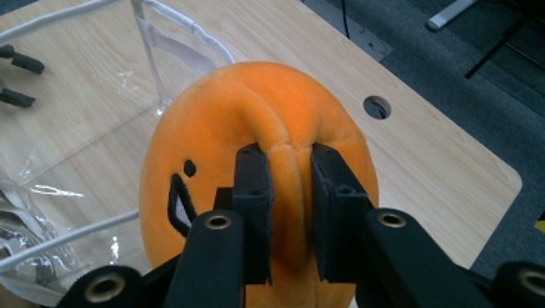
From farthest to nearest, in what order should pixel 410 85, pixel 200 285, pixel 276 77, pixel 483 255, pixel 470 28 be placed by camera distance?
pixel 470 28 > pixel 410 85 > pixel 483 255 > pixel 276 77 > pixel 200 285

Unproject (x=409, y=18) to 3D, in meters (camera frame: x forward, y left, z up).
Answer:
(1.684, -0.711, 0.706)

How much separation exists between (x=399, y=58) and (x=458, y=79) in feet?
0.957

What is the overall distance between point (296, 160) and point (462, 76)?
175.7cm

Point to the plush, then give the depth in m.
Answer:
[239,114], 0.111 m

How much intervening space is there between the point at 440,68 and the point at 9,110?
1657mm

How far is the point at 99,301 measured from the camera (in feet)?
0.173

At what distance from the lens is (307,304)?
97 millimetres

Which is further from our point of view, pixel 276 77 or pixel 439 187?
pixel 439 187

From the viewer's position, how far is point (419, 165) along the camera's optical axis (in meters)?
0.521

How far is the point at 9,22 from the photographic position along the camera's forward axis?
51.4 centimetres

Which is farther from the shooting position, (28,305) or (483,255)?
(483,255)

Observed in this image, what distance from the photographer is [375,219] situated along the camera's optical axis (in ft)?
0.238

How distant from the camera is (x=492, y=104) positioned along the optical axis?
4.947 feet

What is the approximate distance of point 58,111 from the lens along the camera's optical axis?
46.2 centimetres

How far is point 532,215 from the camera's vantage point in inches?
50.67

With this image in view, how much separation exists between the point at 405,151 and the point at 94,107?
49.2 cm

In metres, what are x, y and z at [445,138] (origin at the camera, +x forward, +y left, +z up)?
(0.552, -0.289, 0.026)
